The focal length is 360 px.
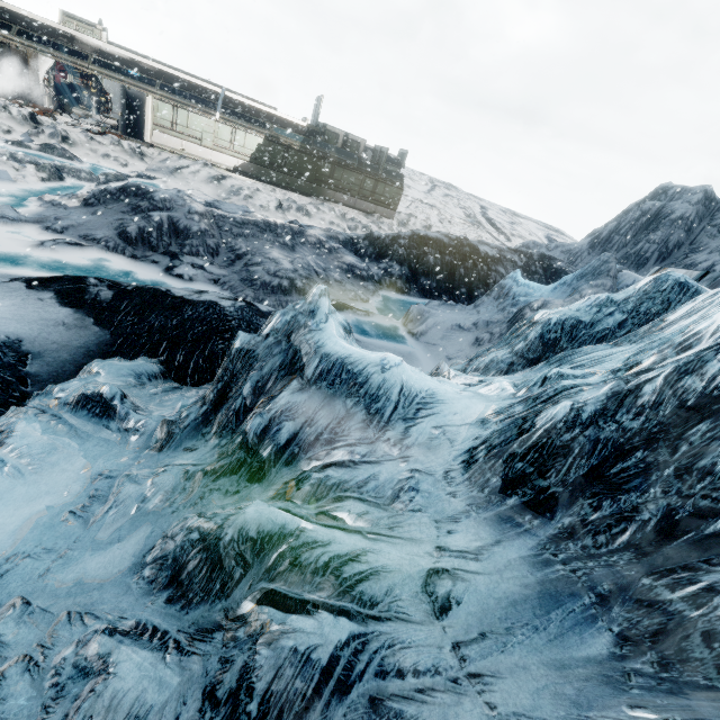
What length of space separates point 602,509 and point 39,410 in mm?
6199

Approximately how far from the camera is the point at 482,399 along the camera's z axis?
2.81 meters

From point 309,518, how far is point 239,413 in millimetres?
1394

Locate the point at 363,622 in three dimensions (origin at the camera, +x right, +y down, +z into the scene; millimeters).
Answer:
(19, 1253, 1718)

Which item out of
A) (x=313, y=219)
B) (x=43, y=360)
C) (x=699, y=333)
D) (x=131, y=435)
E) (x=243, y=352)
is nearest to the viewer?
(x=699, y=333)

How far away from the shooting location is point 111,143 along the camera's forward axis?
811 inches

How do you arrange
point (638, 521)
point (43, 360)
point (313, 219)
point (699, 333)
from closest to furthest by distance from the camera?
1. point (638, 521)
2. point (699, 333)
3. point (43, 360)
4. point (313, 219)

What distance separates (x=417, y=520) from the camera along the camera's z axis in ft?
6.83

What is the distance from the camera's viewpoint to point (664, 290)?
12.5ft

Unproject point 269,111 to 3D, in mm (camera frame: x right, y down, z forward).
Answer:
(-6733, -18443, 26766)

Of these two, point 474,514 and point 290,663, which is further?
point 474,514

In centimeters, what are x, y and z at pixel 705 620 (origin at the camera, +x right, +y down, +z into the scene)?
(118, 89, 123)

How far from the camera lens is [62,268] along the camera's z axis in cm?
965

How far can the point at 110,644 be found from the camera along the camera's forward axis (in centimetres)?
183

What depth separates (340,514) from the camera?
229 centimetres

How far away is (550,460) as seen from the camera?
6.21ft

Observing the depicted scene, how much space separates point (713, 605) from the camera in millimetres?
1233

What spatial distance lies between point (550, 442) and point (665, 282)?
3.20m

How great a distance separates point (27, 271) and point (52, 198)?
5.70m

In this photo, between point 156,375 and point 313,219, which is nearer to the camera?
point 156,375

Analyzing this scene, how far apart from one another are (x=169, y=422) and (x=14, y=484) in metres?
1.54

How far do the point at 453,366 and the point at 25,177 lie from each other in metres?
17.8

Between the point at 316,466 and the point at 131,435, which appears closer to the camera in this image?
the point at 316,466
